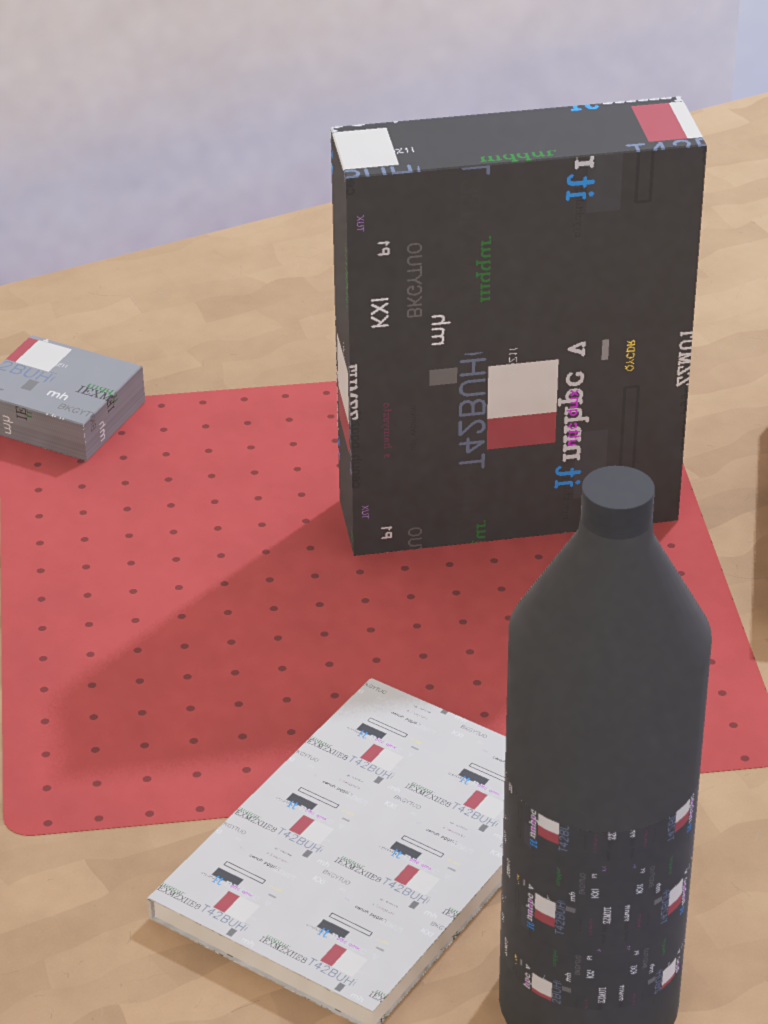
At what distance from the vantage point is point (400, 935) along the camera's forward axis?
1.258m

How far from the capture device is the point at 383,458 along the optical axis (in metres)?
1.482

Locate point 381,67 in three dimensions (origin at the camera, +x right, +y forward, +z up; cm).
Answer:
(-0.2, 194.9, 33.9)

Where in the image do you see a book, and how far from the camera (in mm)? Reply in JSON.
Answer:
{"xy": [352, 856], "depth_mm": 1302}

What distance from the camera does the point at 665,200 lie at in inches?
55.37

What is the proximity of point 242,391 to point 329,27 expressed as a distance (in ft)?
1.247

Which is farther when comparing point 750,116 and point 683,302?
point 750,116

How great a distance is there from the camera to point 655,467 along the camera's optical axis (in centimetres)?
151.9

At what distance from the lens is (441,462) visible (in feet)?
4.889

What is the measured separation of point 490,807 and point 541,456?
255mm

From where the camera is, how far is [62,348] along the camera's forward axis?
1.650m

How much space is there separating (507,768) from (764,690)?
321 millimetres

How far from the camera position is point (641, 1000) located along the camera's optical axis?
3.910ft

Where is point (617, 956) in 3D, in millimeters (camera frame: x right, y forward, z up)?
(107, 1167, -203)

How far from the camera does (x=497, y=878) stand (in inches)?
51.28

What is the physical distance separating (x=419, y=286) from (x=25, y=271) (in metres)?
0.575

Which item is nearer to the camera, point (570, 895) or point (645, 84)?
point (570, 895)

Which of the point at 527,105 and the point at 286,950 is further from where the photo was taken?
the point at 527,105
